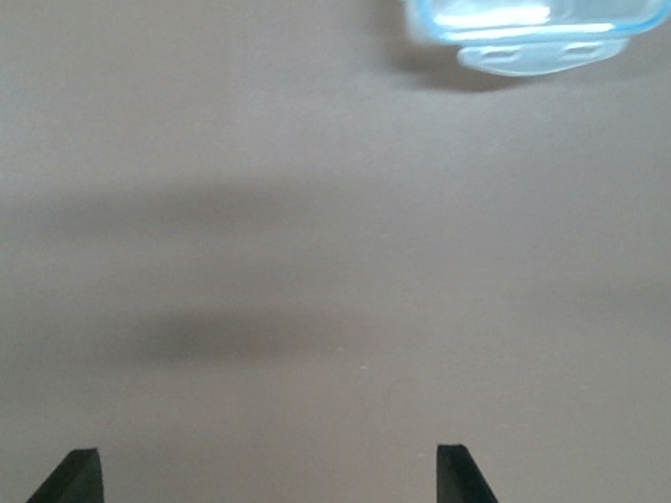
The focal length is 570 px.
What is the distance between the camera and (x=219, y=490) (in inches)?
16.15

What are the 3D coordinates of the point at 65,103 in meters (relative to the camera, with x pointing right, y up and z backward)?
(-0.174, 0.096, -0.356)

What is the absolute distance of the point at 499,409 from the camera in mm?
399

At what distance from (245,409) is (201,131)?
0.194 meters

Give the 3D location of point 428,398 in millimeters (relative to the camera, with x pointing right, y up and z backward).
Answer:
(64, -102, -397)

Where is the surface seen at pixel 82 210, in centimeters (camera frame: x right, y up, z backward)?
(-16.8, 2.7, -36.9)

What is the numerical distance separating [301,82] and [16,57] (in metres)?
0.183

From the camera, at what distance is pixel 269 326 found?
38.6cm

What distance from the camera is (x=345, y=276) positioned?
1.247 ft

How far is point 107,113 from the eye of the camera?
357 millimetres

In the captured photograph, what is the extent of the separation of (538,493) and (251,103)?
33.7 cm

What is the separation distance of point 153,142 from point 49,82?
0.076 m

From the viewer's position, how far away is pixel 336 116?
360 mm

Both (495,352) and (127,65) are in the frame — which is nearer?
(127,65)

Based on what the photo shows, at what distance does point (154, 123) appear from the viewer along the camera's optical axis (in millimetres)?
359

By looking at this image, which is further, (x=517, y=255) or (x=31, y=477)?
(x=31, y=477)

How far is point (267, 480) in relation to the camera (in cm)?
40.9

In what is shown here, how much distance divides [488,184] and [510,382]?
0.137m

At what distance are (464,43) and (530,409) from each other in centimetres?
25.2

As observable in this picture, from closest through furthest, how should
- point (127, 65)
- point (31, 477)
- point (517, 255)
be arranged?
point (127, 65)
point (517, 255)
point (31, 477)

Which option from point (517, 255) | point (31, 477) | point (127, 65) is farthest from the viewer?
point (31, 477)

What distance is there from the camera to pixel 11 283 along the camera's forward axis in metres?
0.378

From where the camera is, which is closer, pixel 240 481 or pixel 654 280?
pixel 654 280
